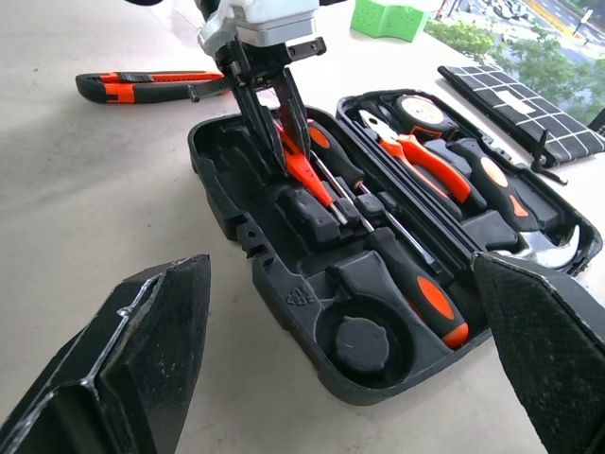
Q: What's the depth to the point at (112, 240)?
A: 24 centimetres
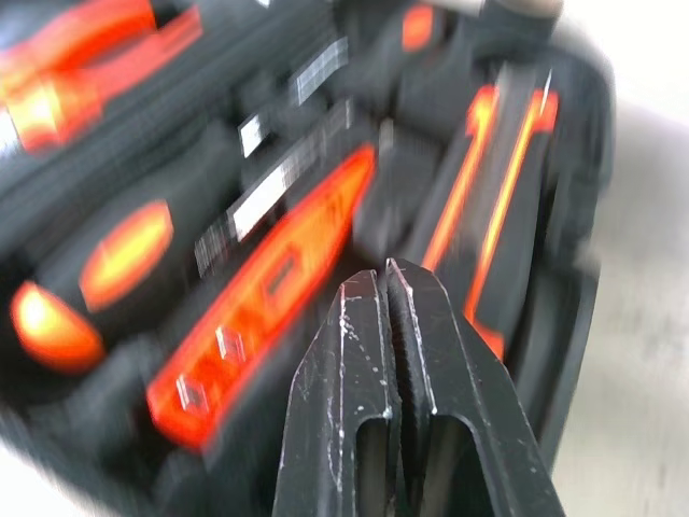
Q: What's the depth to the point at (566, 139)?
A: 17 centimetres
